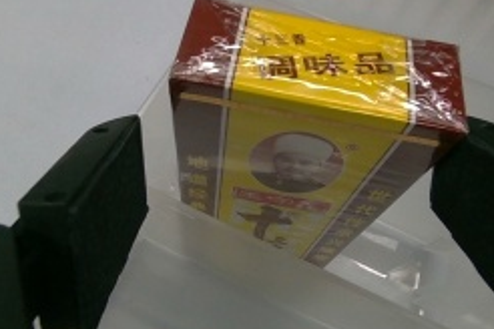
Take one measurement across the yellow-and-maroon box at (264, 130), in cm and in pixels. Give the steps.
Real size ~ 5.3 cm
Edge pixels: (173, 113), (431, 163)
Size in the image = sqrt((431 - 173)**2 + (163 - 113)**2) = 263 px
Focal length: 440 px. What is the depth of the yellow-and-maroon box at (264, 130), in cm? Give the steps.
Distance from the camera = focal length * real size / size in the image = 440 * 5.3 / 263 = 8.9 cm
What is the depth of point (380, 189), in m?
0.12
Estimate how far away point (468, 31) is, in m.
0.21
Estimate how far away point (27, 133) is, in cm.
21.1
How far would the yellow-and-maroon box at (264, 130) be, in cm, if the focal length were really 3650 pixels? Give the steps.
Distance from the camera = focal length * real size / size in the image = 3650 * 5.3 / 263 = 73.6 cm
